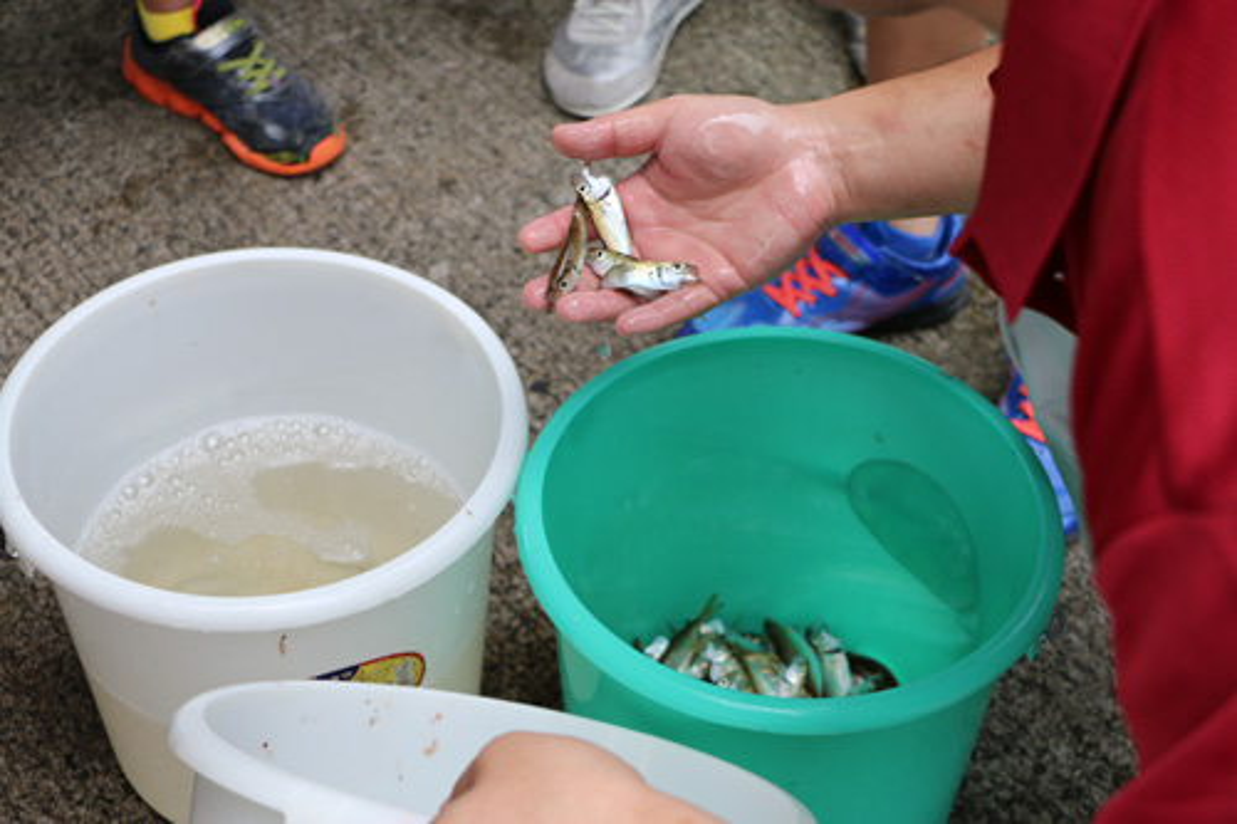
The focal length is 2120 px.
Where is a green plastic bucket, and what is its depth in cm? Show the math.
Pixel: (792, 548)
Endpoints: (535, 449), (1035, 647)
Size in the image = √((1035 - 535)² + (647 - 449)²) = 538 px
Physical size ≈ 28.3 cm
Distance = focal length · physical size / size in the image = 2120 · 28.3 / 538 = 111.5 cm
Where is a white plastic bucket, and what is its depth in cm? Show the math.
Pixel: (406, 755)
Endpoints: (169, 736), (802, 805)
Size in the image = √((802 - 169)² + (805 - 736)²) = 637 px
Physical size ≈ 28.3 cm
Distance = focal length · physical size / size in the image = 2120 · 28.3 / 637 = 94.2 cm
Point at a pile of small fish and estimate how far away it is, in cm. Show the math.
Pixel: (768, 659)
Endpoints: (637, 642), (896, 681)
Size in the image = √((896 - 637)² + (681 - 642)²) = 262 px
Physical size ≈ 14.3 cm
Distance = focal length · physical size / size in the image = 2120 · 14.3 / 262 = 115.7 cm
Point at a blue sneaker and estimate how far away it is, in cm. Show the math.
Pixel: (857, 285)
Endpoints: (679, 330), (961, 263)
Size in the image = √((961 - 679)² + (330 - 263)²) = 290 px
Physical size ≈ 19.0 cm
Distance = focal length · physical size / size in the image = 2120 · 19.0 / 290 = 138.9 cm
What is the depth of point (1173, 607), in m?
0.730
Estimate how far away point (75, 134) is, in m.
1.520
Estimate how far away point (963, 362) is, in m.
1.400
